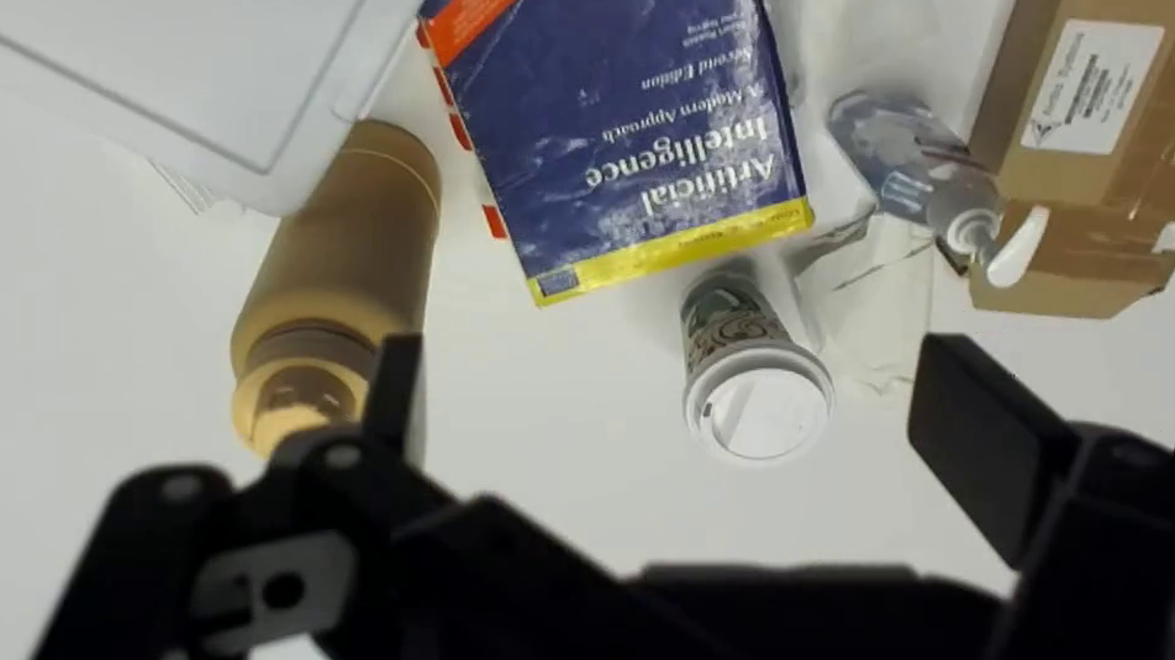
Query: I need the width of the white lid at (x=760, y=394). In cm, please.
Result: 8.8 cm
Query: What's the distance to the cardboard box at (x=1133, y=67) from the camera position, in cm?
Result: 51.0 cm
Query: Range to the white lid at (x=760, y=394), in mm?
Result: 537 mm
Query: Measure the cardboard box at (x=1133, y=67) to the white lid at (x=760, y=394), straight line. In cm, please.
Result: 27.7 cm
